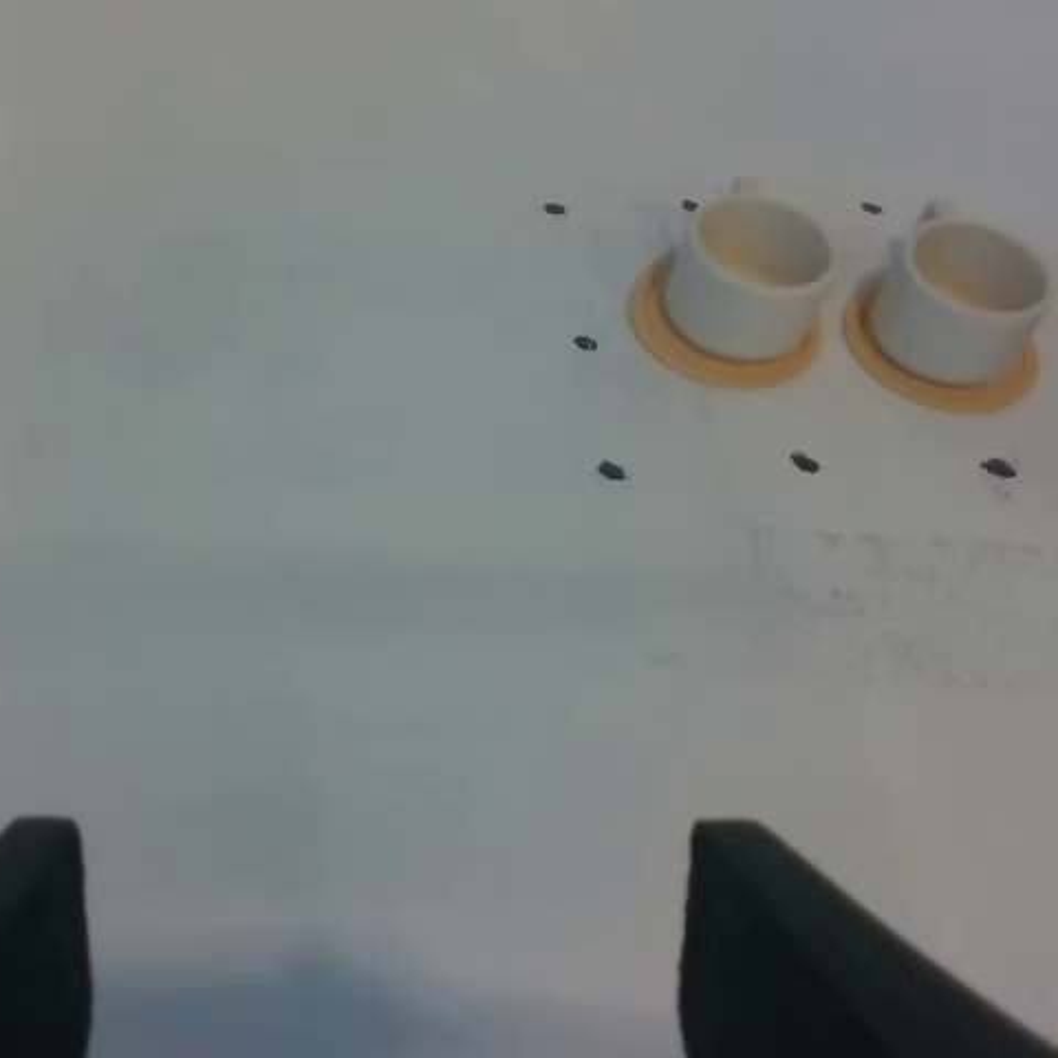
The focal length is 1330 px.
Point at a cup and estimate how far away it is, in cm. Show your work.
Location: (752, 265)
Edge pixels: (710, 351), (788, 205)
Size in pixels = √((788 − 710)² + (351 − 205)²) = 166 px
Real size ≈ 5.6 cm
Depth = focal length × real size / size in pixels = 1330 × 5.6 / 166 = 44.9 cm
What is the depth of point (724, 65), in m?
0.56
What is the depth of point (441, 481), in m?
0.41
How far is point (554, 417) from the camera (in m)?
0.43
